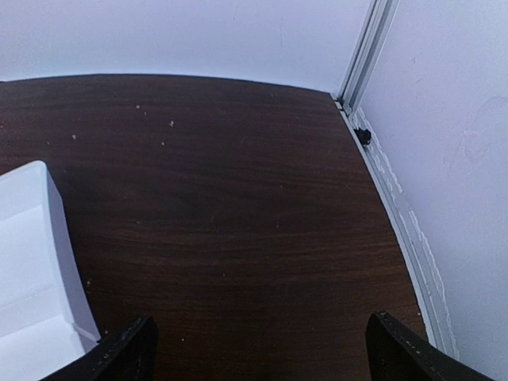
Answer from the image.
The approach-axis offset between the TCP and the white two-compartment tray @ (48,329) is 0.4in.
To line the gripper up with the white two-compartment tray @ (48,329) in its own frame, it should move 5.3in to the left and 1.7in down.
